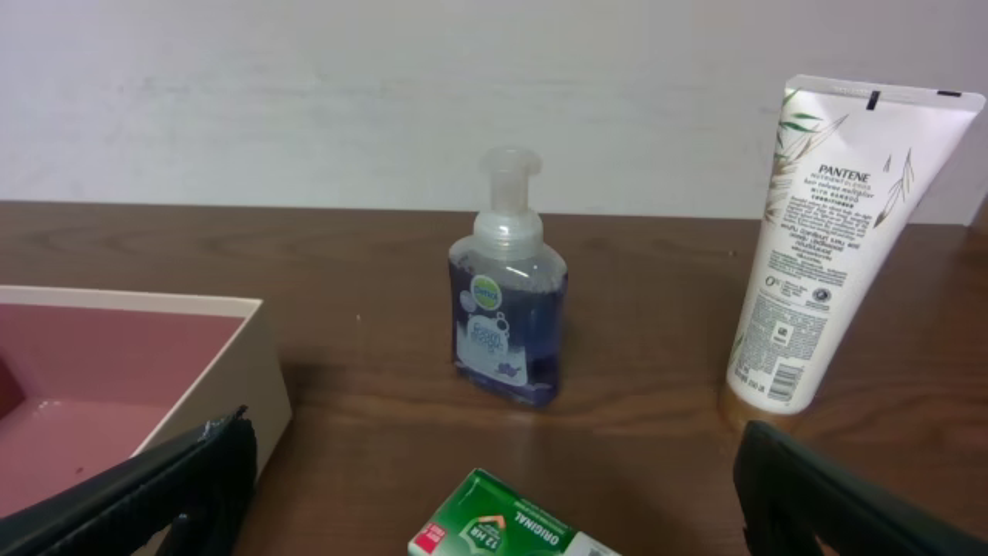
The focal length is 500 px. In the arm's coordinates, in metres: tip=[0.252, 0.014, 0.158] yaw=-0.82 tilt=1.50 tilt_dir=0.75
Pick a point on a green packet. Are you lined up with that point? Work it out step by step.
Green packet: at (485, 524)
Where the gripper would land if lowered vertically: below the image
Offset right in the image ≈ -0.006 m
Offset up in the image ≈ 0.084 m
Image right, in the arm's axes = (cos(yaw), sin(yaw)) = (cos(-0.82), sin(-0.82)) = (0.682, -0.731)
Image up, in the arm's axes = (-sin(yaw), cos(yaw)) = (0.731, 0.682)
Move = offset right × image right + offset up × image up = -0.006 × (0.682, -0.731) + 0.084 × (0.731, 0.682) = (0.057, 0.062) m
Target = tip + move = (0.252, 0.014) + (0.057, 0.062) = (0.309, 0.076) m
Length of the move = √(0.057² + 0.062²) = 0.084 m
Lined up (within 0.02 m)? 0.084 ≥ 0.02, so no
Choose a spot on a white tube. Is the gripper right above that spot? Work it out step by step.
White tube: at (869, 136)
Where the gripper would land if lowered vertically: below the image
Offset right in the image ≈ 0.176 m
Offset up in the image ≈ 0.168 m
Image right, in the arm's axes = (cos(yaw), sin(yaw)) = (cos(-0.82), sin(-0.82)) = (0.682, -0.731)
Image up, in the arm's axes = (-sin(yaw), cos(yaw)) = (0.731, 0.682)
Move = offset right × image right + offset up × image up = 0.176 × (0.682, -0.731) + 0.168 × (0.731, 0.682) = (0.243, -0.014) m
Target = tip + move = (0.252, 0.014) + (0.243, -0.014) = (0.495, 0.000) m
Length of the move = √(0.243² + (-0.014)²) = 0.243 m
Lined up (within 0.02 m)? 0.243 ≥ 0.02, so no
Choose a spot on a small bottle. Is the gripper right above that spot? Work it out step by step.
Small bottle: at (505, 267)
Where the gripper would land if lowered vertically: below the image
Offset right in the image ≈ 0.006 m
Offset up in the image ≈ 0.194 m
Image right, in the arm's axes = (cos(yaw), sin(yaw)) = (cos(-0.82), sin(-0.82)) = (0.682, -0.731)
Image up, in the arm's axes = (-sin(yaw), cos(yaw)) = (0.731, 0.682)
Move = offset right × image right + offset up × image up = 0.006 × (0.682, -0.731) + 0.194 × (0.731, 0.682) = (0.146, 0.128) m
Target = tip + move = (0.252, 0.014) + (0.146, 0.128) = (0.398, 0.142) m
Length of the move = √(0.146² + 0.128²) = 0.194 m
Lined up (within 0.02 m)? 0.194 ≥ 0.02, so no
